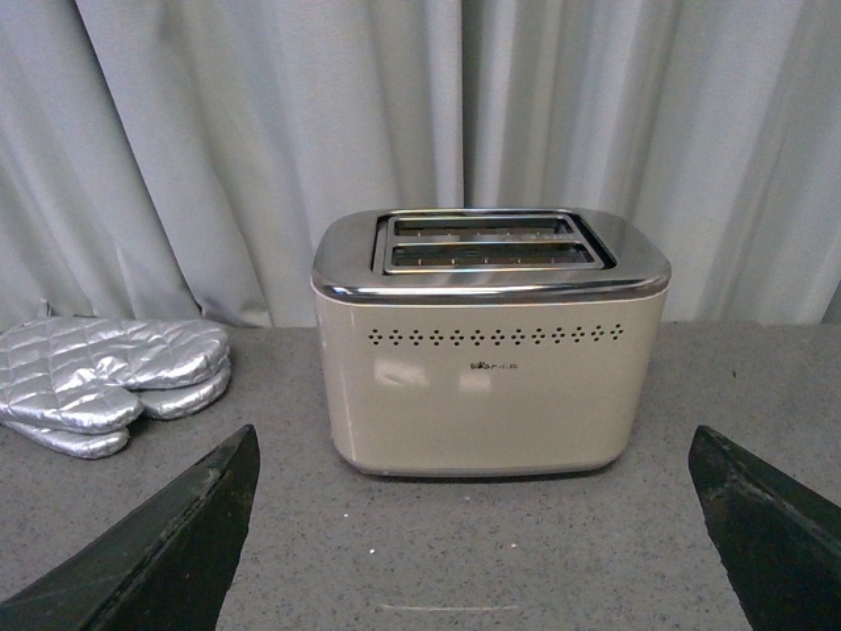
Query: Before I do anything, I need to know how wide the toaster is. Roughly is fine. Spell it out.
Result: twenty-three centimetres
